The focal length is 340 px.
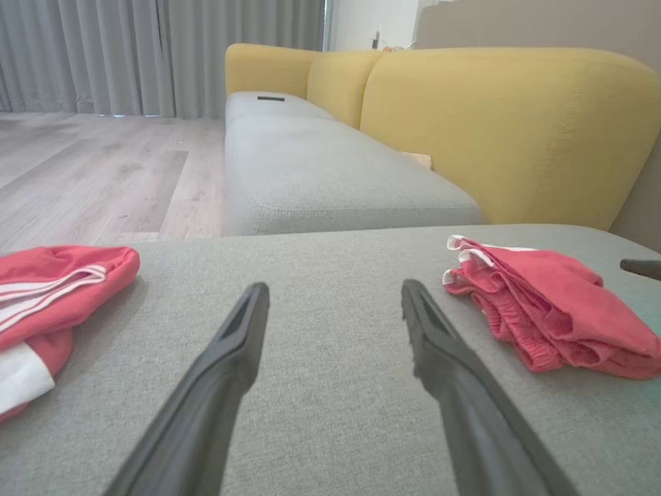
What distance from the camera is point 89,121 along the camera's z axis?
9.552 ft

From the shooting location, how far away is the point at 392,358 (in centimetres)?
25.7

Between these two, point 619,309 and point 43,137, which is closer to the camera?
point 619,309

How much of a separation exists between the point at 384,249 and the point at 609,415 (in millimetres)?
265

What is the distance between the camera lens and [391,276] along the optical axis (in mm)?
362

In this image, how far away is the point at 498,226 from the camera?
22.06 inches

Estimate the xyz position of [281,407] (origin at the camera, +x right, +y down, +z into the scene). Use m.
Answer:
(-0.032, 0.104, 0.214)

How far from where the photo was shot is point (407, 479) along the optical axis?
0.184m

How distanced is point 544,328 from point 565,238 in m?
0.376

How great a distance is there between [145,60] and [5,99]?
130.5 centimetres

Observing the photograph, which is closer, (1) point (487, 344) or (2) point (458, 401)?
(2) point (458, 401)

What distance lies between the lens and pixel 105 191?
5.012 feet

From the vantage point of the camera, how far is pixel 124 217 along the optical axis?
1.306 metres

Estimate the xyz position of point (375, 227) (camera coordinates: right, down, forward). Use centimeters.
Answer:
(9.4, -4.2, 69.9)

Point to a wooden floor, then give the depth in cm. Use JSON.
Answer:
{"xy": [64, 178], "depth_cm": 163.1}

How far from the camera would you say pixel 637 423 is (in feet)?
0.752

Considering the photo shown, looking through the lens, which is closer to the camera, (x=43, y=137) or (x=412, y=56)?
(x=412, y=56)

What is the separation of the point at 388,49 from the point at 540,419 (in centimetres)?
219.6
